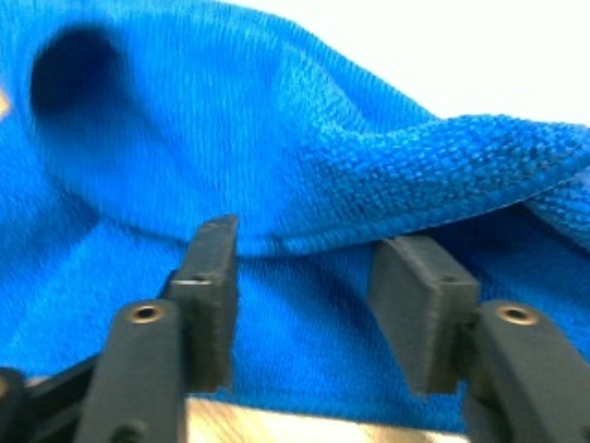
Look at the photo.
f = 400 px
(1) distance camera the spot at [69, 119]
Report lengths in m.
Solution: 0.132 metres
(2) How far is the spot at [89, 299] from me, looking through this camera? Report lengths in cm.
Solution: 10.6 centimetres
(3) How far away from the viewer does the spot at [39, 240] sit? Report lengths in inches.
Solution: 4.7 inches
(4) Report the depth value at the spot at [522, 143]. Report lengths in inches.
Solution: 3.0 inches
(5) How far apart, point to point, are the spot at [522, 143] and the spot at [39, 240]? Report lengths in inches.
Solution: 5.2 inches
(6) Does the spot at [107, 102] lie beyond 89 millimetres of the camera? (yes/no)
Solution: yes
